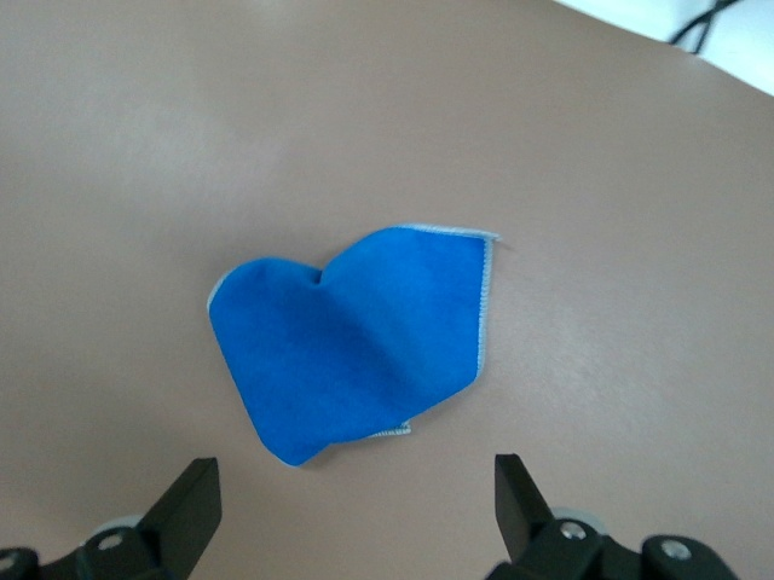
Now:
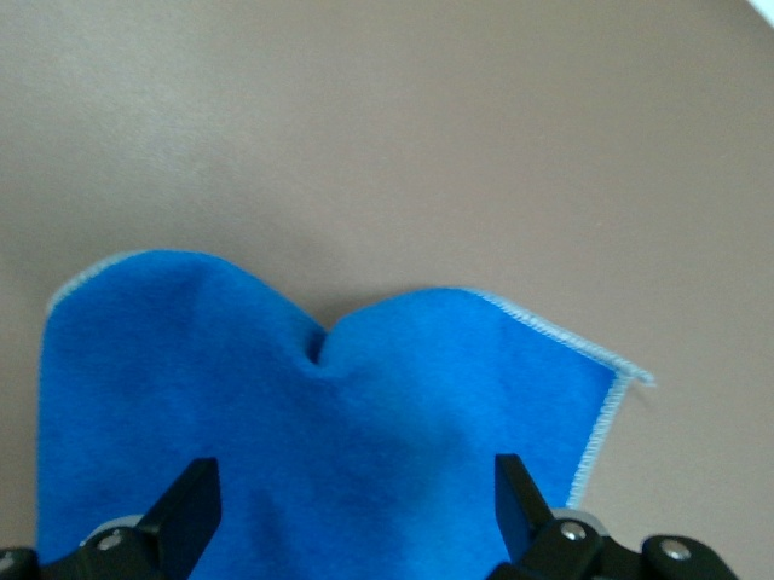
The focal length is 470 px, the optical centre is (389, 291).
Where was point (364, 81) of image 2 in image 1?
[304, 137]
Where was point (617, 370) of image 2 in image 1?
[484, 238]
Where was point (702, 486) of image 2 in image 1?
[554, 281]
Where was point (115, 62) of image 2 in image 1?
[185, 182]
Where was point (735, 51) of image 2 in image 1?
[509, 19]
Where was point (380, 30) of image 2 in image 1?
[302, 105]
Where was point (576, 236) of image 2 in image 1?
[444, 173]
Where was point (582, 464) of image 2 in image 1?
[482, 292]
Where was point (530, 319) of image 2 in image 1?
[431, 228]
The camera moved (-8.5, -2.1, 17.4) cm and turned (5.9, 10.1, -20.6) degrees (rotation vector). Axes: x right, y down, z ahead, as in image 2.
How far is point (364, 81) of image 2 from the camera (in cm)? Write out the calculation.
In image 1: (304, 137)
Lens distortion: small
Without the rotation = (304, 137) rotated by (-5.9, -10.1, 20.6) degrees = (273, 149)
Shift in x = 273 − 364 = -91 px
Pixels from centre = 273 − 389 = -116 px
Depth = (focal length × move right − pixels from centre × move ahead) / shift = (470 × (-8.5) − (-116) × 17.4) / (-91) = (-3995 − (-2018.4)) / (-91) = -1976.6 / (-91) = 21.7 cm
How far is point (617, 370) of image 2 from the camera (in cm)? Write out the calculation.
In image 1: (484, 238)
Lens distortion: small
Without the rotation = (484, 238) rotated by (-5.9, -10.1, 20.6) degrees = (405, 308)
Shift in x = 405 − 617 = -212 px
Pixels from centre = 405 − 389 = 16 px
Depth = (focal length × move right − pixels from centre × move ahead) / shift = (470 × (-8.5) − 16 × 17.4) / (-212) = (-3995 − 278.4) / (-212) = -4273.4 / (-212) = 20.2 cm
